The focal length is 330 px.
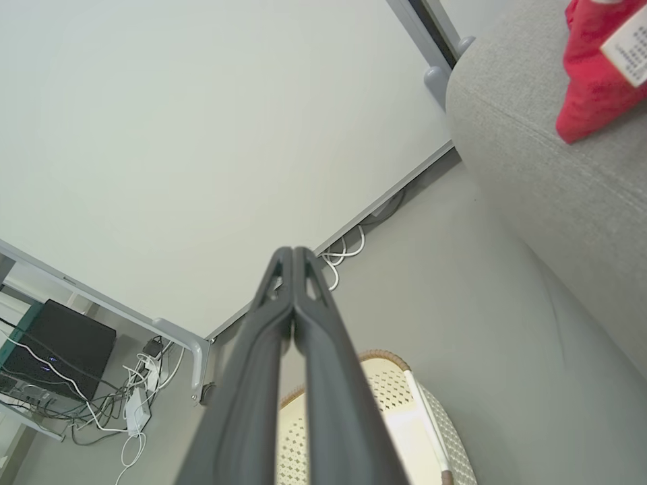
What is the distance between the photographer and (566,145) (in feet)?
0.813

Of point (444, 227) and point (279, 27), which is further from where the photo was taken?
point (444, 227)

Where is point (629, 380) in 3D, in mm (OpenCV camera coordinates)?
(371, 168, 412)

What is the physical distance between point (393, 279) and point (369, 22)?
1.706 feet

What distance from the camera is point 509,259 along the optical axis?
1.992 feet

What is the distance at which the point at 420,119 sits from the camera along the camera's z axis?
73.6cm

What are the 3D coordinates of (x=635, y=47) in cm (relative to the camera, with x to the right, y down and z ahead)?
(13.9, -8.7, 14.8)

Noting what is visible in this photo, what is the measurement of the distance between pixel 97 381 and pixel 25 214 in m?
1.357

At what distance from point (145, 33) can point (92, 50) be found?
0.341 feet

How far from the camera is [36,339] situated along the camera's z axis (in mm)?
1504

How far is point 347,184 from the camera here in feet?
2.615

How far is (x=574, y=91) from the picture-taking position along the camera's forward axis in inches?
8.29

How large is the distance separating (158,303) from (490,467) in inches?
33.61

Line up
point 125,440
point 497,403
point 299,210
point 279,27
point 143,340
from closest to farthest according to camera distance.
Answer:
point 497,403, point 279,27, point 299,210, point 125,440, point 143,340

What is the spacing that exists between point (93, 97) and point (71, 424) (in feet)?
6.252

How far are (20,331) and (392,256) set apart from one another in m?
1.820

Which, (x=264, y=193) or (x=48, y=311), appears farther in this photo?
(x=48, y=311)

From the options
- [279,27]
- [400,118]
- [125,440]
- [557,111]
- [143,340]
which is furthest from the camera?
[143,340]

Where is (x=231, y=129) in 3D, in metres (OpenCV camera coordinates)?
(-0.194, -0.237, 0.674)

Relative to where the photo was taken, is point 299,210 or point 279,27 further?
point 299,210

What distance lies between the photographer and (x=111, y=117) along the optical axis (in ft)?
2.023

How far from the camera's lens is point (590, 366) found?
1.460ft

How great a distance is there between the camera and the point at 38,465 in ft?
5.558
